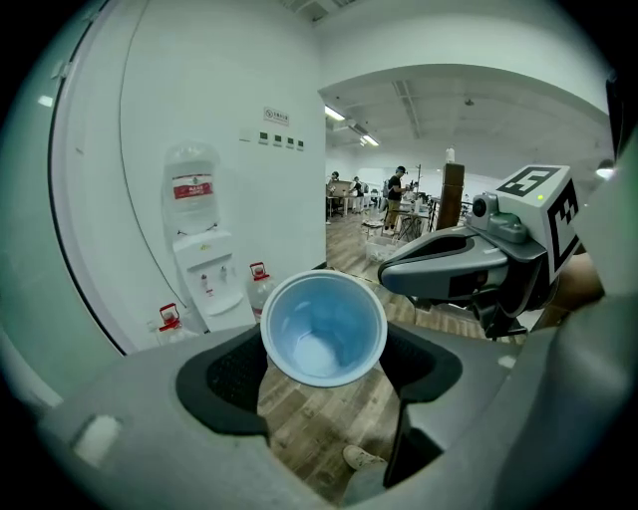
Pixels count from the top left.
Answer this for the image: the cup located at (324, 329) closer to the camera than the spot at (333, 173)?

yes

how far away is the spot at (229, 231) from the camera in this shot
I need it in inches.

37.6

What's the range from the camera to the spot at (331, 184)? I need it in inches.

183.5

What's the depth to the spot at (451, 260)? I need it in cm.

9.6

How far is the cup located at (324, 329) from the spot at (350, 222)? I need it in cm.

484.1

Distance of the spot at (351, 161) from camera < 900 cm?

yes

